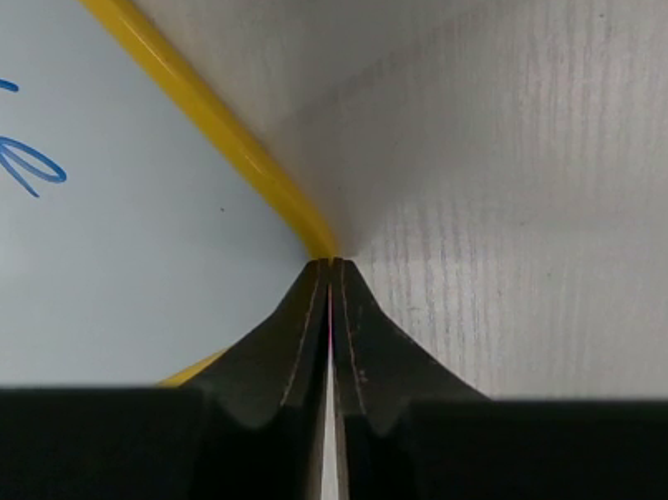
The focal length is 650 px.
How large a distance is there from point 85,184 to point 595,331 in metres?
0.127

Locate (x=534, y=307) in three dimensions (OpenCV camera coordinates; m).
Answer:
(0.048, 0.013, 0.155)

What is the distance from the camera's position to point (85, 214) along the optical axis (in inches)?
6.15

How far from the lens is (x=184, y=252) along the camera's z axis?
0.524ft

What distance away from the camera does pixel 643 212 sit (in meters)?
0.136

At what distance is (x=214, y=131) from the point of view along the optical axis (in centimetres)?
13.6

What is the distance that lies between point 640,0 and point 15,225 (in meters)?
0.149

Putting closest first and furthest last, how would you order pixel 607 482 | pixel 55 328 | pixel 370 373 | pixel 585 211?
pixel 607 482 < pixel 370 373 < pixel 585 211 < pixel 55 328

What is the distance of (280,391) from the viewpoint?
80 millimetres

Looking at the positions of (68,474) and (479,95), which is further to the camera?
(479,95)

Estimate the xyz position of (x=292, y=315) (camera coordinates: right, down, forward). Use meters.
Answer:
(-0.007, 0.011, 0.110)

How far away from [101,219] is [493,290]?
3.75 inches

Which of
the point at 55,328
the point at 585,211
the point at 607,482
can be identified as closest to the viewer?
the point at 607,482

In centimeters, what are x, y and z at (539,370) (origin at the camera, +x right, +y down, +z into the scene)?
(5.3, 3.0, 16.7)

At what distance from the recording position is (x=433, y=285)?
15.5 cm

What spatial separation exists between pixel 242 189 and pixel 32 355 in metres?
0.095

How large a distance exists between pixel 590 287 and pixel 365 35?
0.078m

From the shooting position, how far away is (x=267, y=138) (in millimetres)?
137

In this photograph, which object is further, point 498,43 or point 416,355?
point 498,43

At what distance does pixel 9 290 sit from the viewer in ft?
0.581

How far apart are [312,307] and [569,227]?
6.2cm

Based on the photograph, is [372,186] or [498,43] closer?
[498,43]

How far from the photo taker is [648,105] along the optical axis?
12.2cm
